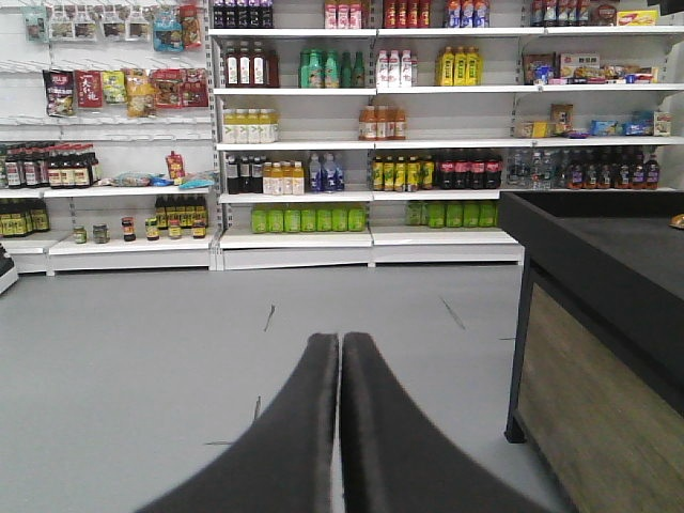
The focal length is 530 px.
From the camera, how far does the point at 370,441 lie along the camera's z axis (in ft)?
0.270

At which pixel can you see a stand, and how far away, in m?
(599,278), 0.942 m

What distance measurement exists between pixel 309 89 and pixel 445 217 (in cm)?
111.9

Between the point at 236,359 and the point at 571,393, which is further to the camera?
the point at 236,359

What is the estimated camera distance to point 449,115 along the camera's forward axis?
316.9 centimetres

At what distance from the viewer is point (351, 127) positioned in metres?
3.178

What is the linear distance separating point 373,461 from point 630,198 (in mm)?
1560

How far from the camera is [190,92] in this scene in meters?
2.949

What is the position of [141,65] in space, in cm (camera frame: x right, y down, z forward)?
(-113.1, -100.0, 304.1)

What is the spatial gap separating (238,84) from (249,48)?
0.639 feet

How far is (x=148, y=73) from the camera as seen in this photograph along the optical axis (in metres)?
3.017

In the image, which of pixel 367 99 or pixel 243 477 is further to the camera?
pixel 367 99

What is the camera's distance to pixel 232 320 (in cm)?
235.3

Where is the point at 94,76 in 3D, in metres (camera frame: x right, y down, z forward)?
(-1.377, -0.925, 2.998)

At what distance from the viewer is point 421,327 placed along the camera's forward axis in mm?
2284

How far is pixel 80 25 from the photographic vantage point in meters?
2.938

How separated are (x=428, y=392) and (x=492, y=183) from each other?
5.434 ft

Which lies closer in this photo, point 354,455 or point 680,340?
point 354,455
